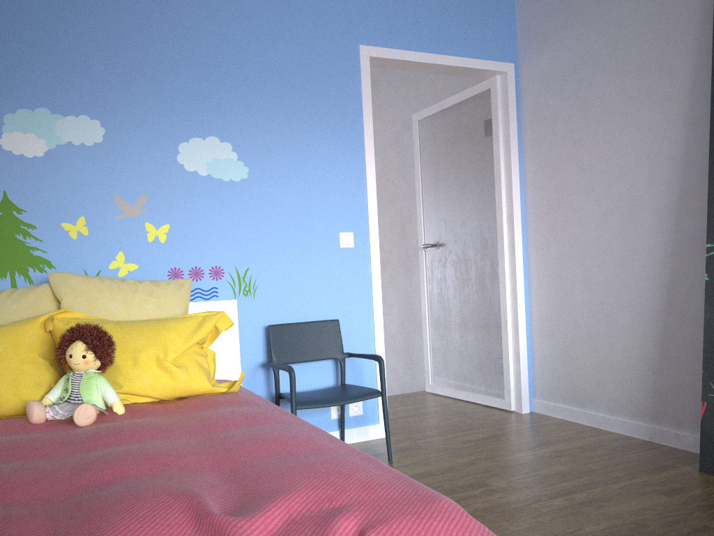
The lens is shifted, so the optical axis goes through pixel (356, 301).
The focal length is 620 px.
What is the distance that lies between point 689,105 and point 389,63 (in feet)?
5.08

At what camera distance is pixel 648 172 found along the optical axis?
2965 mm

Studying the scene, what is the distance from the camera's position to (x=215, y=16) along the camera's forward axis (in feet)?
9.84

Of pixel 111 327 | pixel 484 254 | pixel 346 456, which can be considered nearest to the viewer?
pixel 346 456

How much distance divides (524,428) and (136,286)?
218 centimetres

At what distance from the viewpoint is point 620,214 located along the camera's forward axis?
3.13 meters

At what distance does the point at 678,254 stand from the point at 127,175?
2.56 metres

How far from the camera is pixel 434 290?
14.7ft

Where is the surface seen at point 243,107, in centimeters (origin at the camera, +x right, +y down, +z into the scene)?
(-56, -97, 306)

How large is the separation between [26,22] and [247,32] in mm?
976

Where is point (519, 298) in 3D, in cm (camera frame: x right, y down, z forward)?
(99, -2, 377)

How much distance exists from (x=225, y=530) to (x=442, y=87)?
4.09m

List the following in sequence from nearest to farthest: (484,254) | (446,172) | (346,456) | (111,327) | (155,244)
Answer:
(346,456) < (111,327) < (155,244) < (484,254) < (446,172)

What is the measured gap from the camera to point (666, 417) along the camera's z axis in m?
2.96

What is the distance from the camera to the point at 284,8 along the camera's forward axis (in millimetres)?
3145

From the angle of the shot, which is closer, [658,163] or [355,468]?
[355,468]

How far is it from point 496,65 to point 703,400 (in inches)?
87.4

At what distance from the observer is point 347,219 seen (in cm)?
330

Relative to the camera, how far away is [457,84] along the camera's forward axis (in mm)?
4352

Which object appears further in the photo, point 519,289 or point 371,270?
point 519,289

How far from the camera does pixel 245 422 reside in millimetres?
1833

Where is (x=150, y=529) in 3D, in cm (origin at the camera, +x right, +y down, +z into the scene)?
(-36, 39, 107)

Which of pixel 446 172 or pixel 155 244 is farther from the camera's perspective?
pixel 446 172
